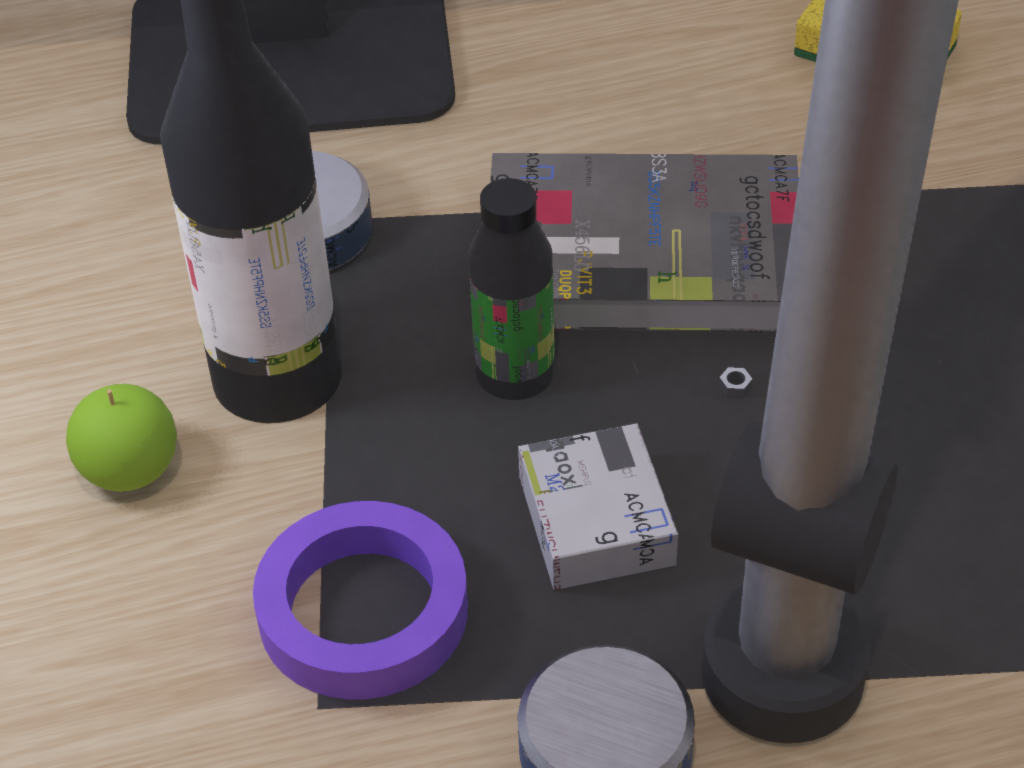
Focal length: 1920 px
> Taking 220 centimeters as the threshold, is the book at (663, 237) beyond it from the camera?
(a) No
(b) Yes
(a)
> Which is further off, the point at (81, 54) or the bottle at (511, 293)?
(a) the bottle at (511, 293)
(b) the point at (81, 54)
(b)
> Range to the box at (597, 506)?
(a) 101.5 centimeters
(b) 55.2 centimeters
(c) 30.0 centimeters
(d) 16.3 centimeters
(a)
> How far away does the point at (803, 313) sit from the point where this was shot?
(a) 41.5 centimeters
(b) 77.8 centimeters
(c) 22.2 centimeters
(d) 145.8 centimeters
(b)
